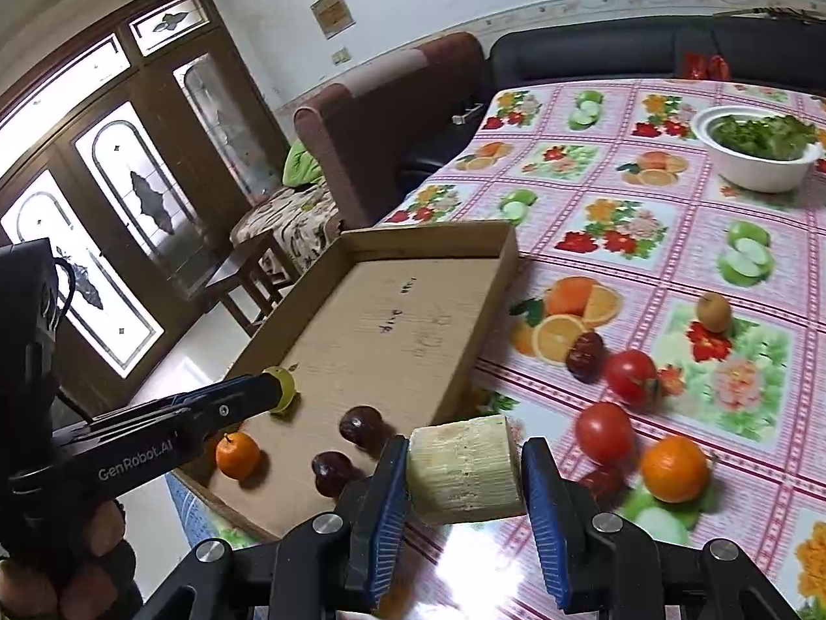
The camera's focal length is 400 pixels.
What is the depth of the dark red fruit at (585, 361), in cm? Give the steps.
True size ≈ 3.2 cm
Endpoints: (578, 380), (596, 333)
Size in pixels = √((596 − 578)² + (380 − 333)²) = 50 px
Distance = focal length × true size ÷ size in pixels = 400 × 3.2 ÷ 50 = 25.6 cm
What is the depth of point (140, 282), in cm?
217.1
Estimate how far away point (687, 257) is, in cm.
28.4
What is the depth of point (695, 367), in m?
0.222
